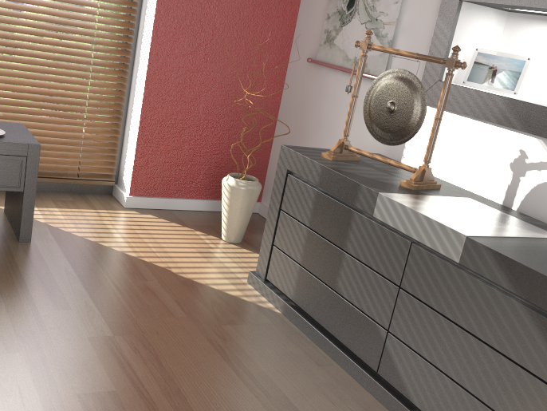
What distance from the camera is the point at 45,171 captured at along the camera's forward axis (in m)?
3.61

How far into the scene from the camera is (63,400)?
1.88 m

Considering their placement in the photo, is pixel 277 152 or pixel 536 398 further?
pixel 277 152

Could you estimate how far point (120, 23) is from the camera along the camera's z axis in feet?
11.7

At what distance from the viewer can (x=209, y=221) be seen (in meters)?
3.74

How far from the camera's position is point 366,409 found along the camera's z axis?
7.10 ft

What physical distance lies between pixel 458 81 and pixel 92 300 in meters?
1.68

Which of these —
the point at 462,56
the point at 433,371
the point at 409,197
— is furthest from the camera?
the point at 462,56

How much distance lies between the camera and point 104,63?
3.58 meters

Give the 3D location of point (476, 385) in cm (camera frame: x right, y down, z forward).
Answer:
(55, 49, 193)

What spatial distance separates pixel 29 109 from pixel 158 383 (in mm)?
1945

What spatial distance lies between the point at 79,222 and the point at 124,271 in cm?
60

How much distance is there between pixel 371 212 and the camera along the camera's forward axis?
2.33 metres

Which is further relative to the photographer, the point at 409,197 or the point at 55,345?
the point at 409,197

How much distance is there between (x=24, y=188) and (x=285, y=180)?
1.07 m

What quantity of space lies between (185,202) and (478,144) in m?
1.69

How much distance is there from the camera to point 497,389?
73.4 inches

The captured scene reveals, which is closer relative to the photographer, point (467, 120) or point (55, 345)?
point (55, 345)

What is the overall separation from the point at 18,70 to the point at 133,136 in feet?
2.12

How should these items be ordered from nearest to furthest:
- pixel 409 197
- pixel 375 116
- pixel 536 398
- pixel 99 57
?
pixel 536 398 < pixel 409 197 < pixel 375 116 < pixel 99 57

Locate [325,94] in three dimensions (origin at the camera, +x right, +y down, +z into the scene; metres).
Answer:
(0.26, -0.55, 3.57)

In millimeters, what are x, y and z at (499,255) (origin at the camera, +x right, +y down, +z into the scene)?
(589, 132, 1877)

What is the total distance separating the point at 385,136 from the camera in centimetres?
263
